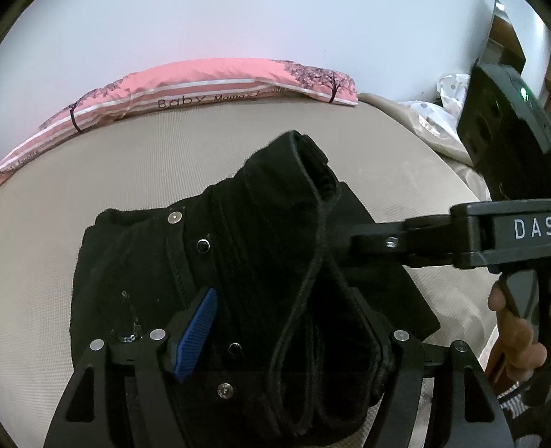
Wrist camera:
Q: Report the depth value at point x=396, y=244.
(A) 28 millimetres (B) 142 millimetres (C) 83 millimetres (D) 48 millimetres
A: C
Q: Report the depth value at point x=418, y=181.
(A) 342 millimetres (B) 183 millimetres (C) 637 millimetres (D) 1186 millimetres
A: A
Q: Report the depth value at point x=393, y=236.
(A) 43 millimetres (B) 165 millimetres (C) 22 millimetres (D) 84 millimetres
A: D
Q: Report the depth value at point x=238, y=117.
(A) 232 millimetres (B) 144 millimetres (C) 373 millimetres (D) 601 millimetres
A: C
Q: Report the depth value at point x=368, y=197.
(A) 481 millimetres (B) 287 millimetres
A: B
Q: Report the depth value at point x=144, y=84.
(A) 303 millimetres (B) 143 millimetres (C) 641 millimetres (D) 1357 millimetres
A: A
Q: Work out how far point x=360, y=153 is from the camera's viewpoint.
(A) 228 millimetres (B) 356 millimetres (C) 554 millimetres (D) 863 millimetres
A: B
